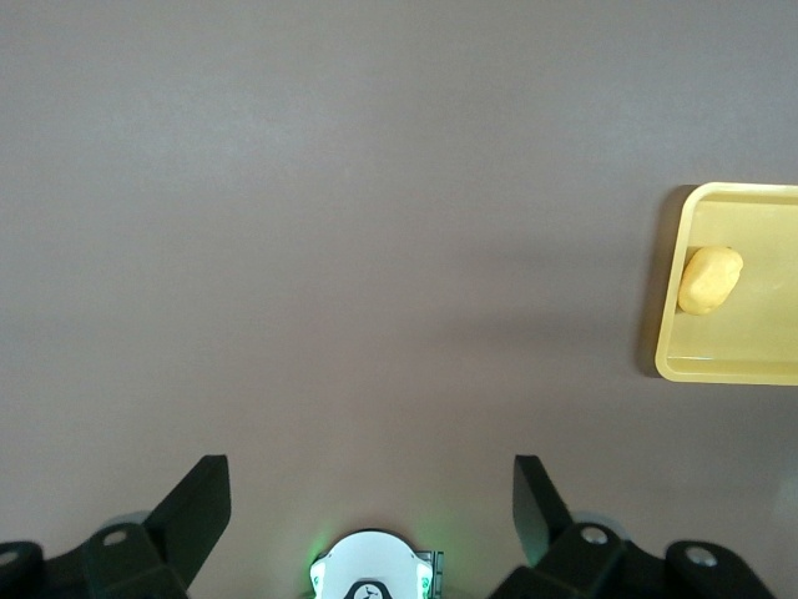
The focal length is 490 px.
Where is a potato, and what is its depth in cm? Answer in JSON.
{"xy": [711, 277], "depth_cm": 59.9}
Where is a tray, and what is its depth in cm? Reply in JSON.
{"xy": [743, 342], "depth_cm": 65.9}
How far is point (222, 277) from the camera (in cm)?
63.5
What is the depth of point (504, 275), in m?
0.634
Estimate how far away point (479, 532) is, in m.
0.728
